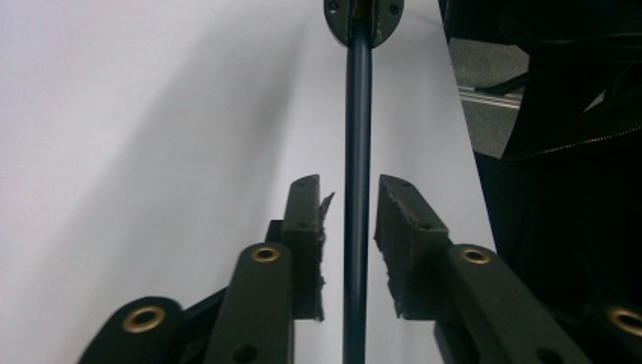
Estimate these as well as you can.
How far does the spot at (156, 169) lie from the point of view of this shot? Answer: Roughly 214mm.
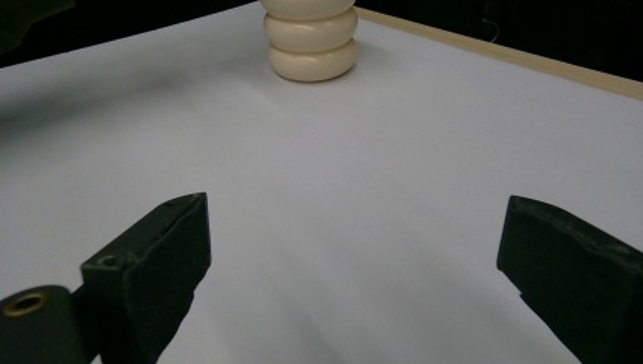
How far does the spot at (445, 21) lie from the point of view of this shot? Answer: Roughly 1491mm.
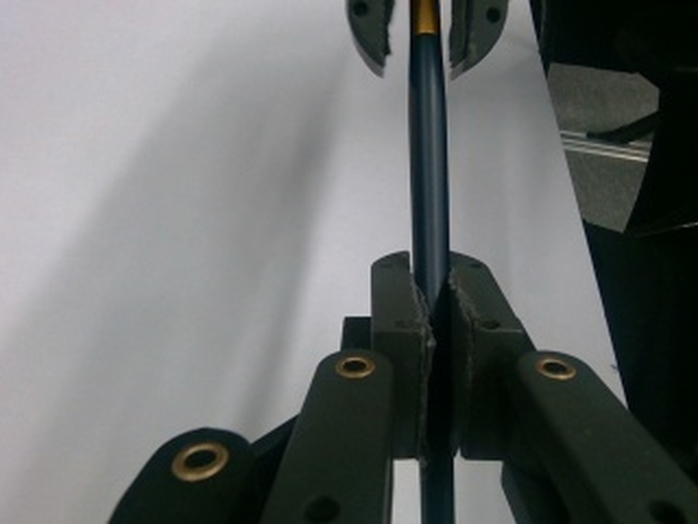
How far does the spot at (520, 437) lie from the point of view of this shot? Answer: Roughly 71mm.
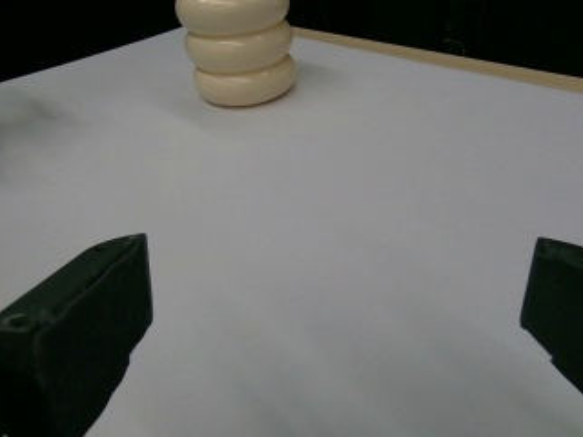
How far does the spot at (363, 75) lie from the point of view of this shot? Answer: Roughly 400mm.
